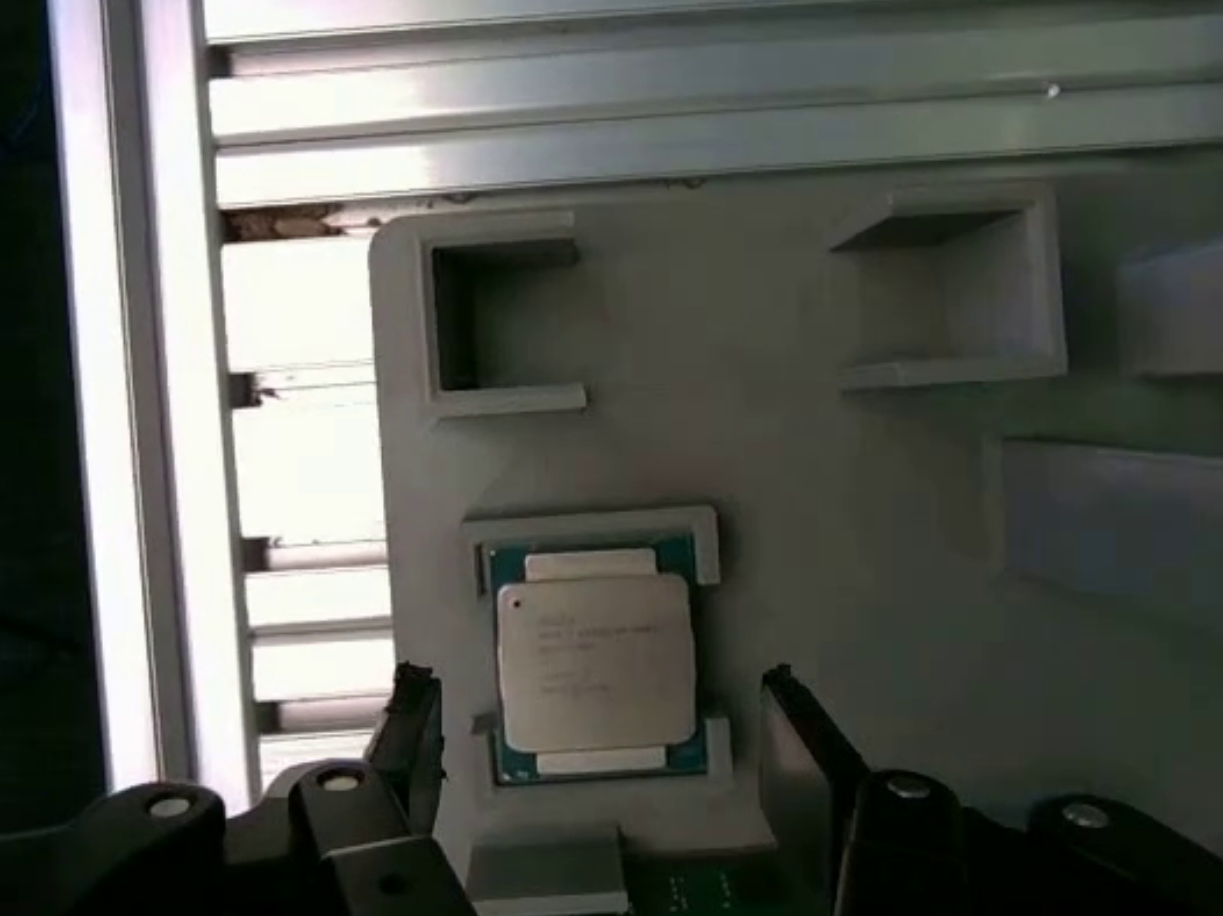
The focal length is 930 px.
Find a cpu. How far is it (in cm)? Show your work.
Position in the image: (596, 659)
Opposite edges: (589, 550), (601, 775)
Size in pixels = √((601 - 589)² + (775 - 550)²) = 225 px
Physical size ≈ 5.0 cm
Distance = focal length · physical size / size in pixels = 930 · 5.0 / 225 = 20.7 cm
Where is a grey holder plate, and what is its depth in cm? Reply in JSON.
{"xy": [859, 568], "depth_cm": 21.6}
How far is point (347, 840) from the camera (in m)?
0.094
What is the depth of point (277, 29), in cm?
22.1
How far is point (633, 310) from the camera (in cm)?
21.6
